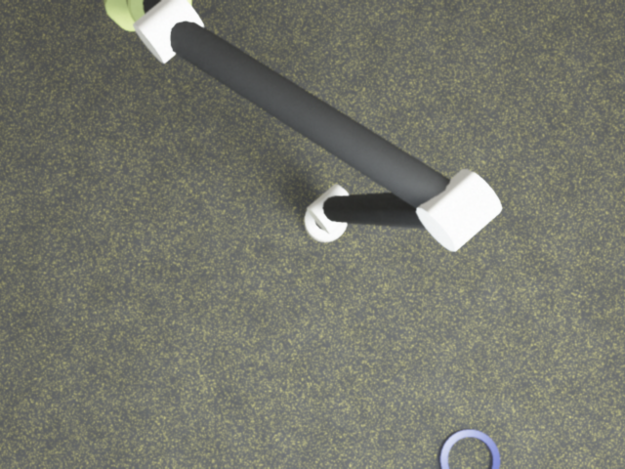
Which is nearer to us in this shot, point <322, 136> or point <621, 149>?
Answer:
point <322, 136>
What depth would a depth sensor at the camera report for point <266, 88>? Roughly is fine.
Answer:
3 feet
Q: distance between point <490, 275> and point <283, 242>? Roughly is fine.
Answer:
1 foot
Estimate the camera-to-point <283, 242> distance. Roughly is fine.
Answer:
5 feet
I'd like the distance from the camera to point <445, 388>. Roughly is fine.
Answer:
5 feet
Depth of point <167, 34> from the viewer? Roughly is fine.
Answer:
3 feet
